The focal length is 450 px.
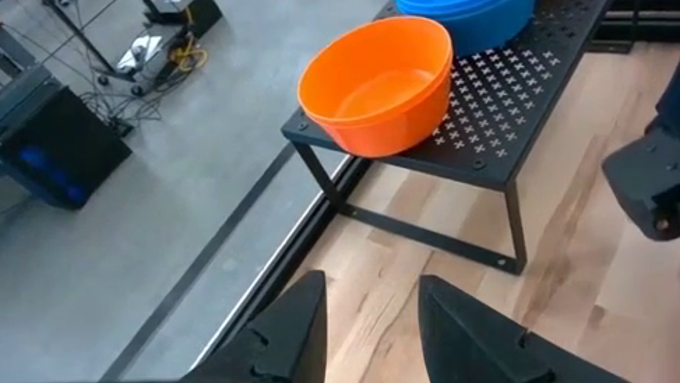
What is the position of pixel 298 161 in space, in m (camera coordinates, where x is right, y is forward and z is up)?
(-0.181, 1.956, 0.127)

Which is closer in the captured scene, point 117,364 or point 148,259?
point 117,364

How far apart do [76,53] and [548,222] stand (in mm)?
3618

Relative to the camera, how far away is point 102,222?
2.21m

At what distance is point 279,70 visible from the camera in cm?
251.4

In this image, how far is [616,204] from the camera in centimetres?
39.9

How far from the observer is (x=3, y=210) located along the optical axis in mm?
2681

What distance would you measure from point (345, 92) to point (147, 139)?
244.8 cm

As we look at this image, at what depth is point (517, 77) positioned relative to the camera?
351 mm

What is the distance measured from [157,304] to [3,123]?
4.256ft

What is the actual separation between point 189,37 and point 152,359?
222.2 cm

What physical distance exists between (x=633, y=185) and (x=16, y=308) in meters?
2.52

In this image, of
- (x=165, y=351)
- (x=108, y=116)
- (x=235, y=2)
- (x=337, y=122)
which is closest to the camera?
(x=337, y=122)

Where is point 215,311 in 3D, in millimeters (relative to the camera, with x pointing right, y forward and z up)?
(-445, 1593, -428)

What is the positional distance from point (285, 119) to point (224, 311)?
1.00 meters

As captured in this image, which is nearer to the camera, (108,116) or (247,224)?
(247,224)

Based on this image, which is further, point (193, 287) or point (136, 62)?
point (136, 62)

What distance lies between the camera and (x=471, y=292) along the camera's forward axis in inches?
15.66

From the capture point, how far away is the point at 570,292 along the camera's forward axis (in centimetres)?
36.6

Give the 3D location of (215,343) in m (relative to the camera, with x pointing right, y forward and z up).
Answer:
(-0.126, 0.449, -0.154)

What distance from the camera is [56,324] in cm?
187.3

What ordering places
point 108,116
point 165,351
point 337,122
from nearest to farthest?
point 337,122
point 165,351
point 108,116

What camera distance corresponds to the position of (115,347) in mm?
1666
